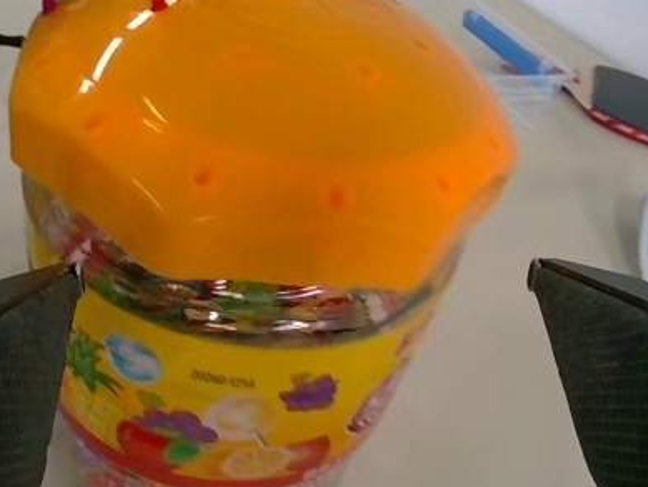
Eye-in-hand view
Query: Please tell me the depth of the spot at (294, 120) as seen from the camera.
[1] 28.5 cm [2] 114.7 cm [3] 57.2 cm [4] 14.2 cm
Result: 4
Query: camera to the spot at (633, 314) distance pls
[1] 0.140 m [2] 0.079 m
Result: 2
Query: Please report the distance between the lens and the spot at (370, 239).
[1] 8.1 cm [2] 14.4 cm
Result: 2
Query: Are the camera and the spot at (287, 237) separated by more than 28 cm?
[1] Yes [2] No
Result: 2
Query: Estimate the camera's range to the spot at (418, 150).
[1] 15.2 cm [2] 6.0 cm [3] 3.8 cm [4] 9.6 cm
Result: 1
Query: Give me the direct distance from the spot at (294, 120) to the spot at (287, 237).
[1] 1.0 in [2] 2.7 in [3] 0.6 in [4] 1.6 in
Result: 1
